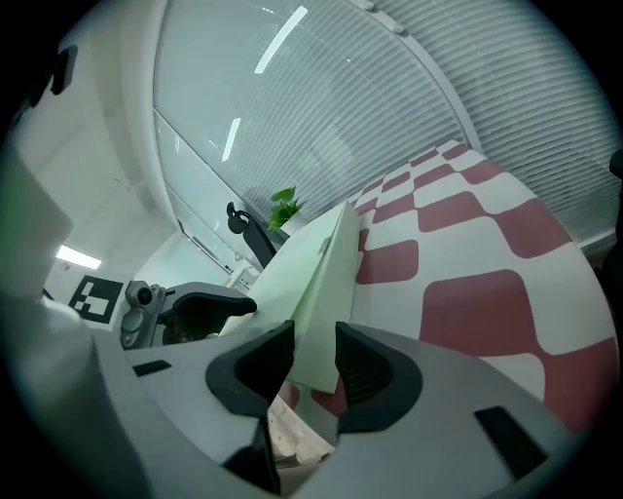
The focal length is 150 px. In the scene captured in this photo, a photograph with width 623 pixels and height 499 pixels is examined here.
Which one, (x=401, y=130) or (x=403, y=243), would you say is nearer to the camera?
(x=403, y=243)

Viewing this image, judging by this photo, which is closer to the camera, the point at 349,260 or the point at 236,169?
the point at 349,260

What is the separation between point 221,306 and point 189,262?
3.88 metres

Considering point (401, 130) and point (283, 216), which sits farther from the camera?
point (283, 216)

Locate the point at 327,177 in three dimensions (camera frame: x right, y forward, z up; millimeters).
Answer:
(62, 582, 302)

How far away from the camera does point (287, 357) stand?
10.1 cm

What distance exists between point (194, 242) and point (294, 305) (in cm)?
392.8

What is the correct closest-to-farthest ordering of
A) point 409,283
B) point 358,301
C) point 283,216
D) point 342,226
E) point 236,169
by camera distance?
point 409,283
point 358,301
point 342,226
point 283,216
point 236,169

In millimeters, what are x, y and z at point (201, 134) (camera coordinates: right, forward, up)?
(-686, 639, 708)

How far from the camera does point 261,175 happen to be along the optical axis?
2.370ft

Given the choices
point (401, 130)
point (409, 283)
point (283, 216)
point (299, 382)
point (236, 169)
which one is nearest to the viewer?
point (299, 382)

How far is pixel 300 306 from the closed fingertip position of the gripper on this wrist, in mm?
36

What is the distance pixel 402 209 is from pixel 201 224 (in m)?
2.26

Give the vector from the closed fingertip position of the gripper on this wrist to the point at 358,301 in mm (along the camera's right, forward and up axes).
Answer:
(63, 62, -10)

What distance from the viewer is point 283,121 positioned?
46.7 centimetres

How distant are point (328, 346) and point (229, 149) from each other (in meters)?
0.97

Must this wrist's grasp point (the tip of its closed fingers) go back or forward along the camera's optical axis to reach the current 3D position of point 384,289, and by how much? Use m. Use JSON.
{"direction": "forward", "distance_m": 0.048}

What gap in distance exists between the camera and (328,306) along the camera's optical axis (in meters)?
0.14

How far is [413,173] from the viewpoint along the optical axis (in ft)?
0.97

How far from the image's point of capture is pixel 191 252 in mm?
2897

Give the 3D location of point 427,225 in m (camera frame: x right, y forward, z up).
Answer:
(0.153, 0.166, 0.032)

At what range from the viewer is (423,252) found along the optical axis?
14.5cm

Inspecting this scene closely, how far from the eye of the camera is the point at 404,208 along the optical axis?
234 mm

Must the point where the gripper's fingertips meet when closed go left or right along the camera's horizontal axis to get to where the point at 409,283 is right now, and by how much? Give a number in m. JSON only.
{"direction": "right", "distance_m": 0.107}

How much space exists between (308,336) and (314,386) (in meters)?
0.05

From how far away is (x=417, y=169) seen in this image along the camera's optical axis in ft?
0.97

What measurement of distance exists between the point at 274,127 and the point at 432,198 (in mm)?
634
